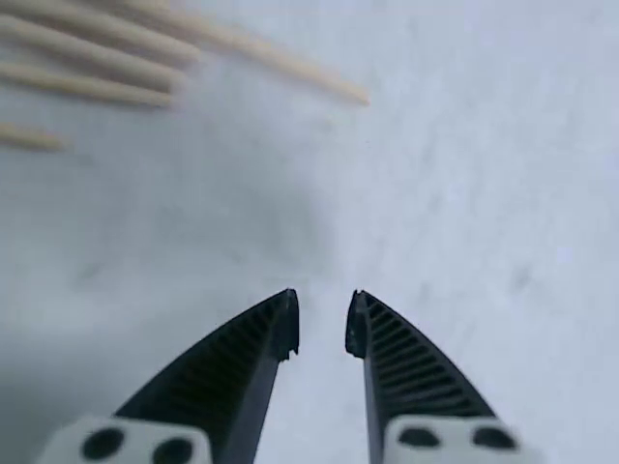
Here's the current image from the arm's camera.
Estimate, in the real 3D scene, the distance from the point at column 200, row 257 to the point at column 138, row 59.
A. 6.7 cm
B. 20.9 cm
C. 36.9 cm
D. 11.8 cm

A

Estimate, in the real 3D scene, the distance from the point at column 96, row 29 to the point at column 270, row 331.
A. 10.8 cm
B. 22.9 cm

A

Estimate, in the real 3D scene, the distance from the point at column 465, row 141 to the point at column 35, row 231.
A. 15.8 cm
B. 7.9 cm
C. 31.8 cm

A

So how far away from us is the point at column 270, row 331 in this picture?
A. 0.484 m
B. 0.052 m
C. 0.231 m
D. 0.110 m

D

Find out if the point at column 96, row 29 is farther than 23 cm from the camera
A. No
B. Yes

A

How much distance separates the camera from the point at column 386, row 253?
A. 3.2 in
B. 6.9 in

B

